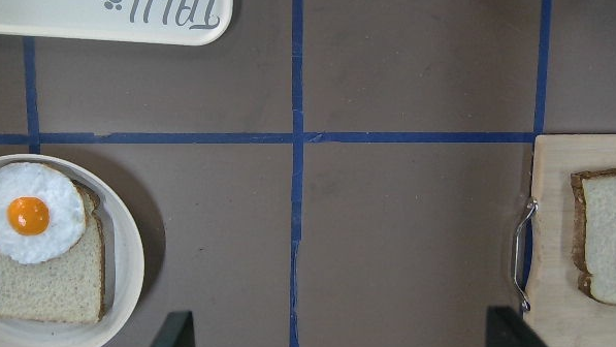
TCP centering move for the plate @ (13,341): 0.285 m to the left; 0.159 m down.
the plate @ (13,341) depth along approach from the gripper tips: 0.274 m.
